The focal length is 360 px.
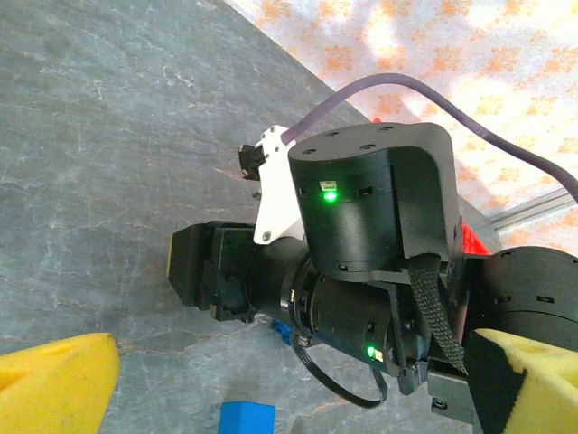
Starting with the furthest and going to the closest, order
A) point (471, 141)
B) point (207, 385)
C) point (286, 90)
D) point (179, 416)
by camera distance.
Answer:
point (471, 141) > point (286, 90) > point (207, 385) > point (179, 416)

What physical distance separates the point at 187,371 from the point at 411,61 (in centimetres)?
60.8

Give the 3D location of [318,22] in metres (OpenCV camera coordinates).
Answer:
(0.056, -0.325, 0.587)

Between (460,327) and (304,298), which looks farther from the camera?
(304,298)

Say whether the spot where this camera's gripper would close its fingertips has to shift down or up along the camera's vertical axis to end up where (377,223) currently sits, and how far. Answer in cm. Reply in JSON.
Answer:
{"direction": "up", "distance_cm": 3.2}

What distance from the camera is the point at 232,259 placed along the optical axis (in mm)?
227

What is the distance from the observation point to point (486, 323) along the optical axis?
0.15m

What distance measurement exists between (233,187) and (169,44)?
19.7cm

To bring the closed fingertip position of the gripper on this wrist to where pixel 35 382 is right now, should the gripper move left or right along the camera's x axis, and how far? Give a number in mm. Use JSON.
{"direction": "left", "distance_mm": 50}

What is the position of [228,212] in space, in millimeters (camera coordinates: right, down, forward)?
(-60, -6, 378)

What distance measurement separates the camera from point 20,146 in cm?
27.5

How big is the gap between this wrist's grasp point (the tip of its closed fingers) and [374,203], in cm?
7.4

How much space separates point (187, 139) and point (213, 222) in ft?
0.58

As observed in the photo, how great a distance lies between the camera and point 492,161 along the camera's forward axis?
0.80 meters

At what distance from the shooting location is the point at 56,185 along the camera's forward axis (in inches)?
11.00

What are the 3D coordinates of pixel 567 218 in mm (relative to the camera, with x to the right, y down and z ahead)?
(662, 1, 823)

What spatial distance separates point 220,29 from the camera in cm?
50.9

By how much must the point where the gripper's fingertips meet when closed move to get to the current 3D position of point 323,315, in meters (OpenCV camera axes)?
(0.020, 0.018, 0.098)

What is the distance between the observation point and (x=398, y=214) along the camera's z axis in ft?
0.49

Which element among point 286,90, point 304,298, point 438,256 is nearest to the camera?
point 438,256

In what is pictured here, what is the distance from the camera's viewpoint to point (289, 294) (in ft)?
0.68

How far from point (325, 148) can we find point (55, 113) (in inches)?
10.49

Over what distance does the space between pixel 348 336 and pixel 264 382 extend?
175 mm

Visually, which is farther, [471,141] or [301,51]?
[471,141]

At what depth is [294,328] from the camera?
0.21 metres

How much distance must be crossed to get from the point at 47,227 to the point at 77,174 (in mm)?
53

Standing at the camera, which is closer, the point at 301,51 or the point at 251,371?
the point at 251,371
